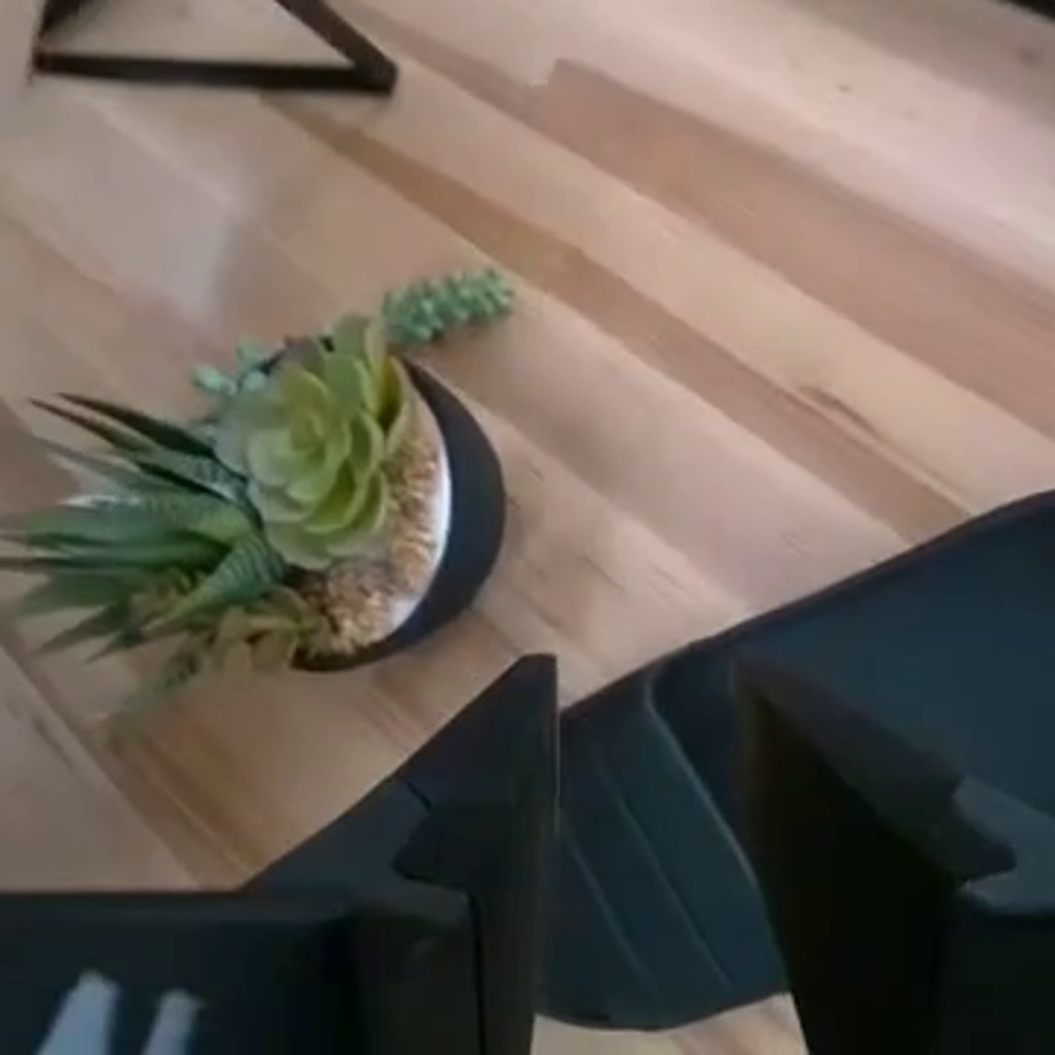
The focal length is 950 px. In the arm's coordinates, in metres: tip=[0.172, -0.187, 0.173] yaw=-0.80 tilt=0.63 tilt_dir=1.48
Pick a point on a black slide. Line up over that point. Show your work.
Black slide: at (1047, 643)
Going straight down, the gripper lands at: (863, 658)
Offset right in the picture ≈ 0.044 m
Offset up in the picture ≈ 0.004 m
Picture right, in the arm's axes = (cos(yaw), sin(yaw)) = (cos(-0.80), sin(-0.80)) = (0.697, -0.717)
Picture up, in the arm's axes = (-sin(yaw), cos(yaw)) = (0.717, 0.697)
Move = offset right × picture right + offset up × picture up = 0.044 × (0.697, -0.717) + 0.004 × (0.717, 0.697) = (0.034, -0.029) m
Goal = tip + move = (0.172, -0.187) + (0.034, -0.029) = (0.206, -0.216) m
Length of the move = √(0.034² + (-0.029)²) = 0.045 m
Lined up already (within 0.02 m)? 0.045 ≥ 0.02, so no
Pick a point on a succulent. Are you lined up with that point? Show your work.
Succulent: at (309, 429)
Going straight down, the gripper lands at: (863, 658)
Offset right in the picture ≈ -0.141 m
Offset up in the picture ≈ 0.063 m
Picture right, in the arm's axes = (cos(yaw), sin(yaw)) = (cos(-0.80), sin(-0.80)) = (0.697, -0.717)
Picture up, in the arm's axes = (-sin(yaw), cos(yaw)) = (0.717, 0.697)
Move = offset right × picture right + offset up × picture up = -0.141 × (0.697, -0.717) + 0.063 × (0.717, 0.697) = (-0.053, 0.145) m
Goal = tip + move = (0.172, -0.187) + (-0.053, 0.145) = (0.119, -0.042) m
Length of the move = √((-0.053)² + 0.145²) = 0.154 m
Lined up (within 0.02 m)? 0.154 ≥ 0.02, so no
